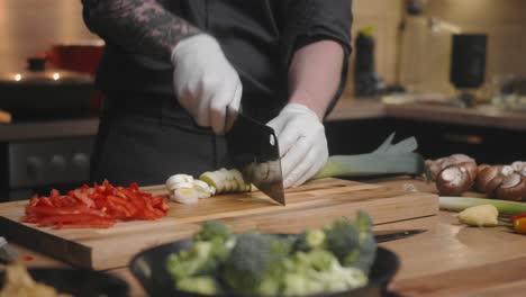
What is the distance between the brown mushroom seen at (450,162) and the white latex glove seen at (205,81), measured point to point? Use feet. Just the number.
1.1
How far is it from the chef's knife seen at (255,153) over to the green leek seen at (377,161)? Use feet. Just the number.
0.8
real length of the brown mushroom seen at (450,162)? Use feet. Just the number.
0.2
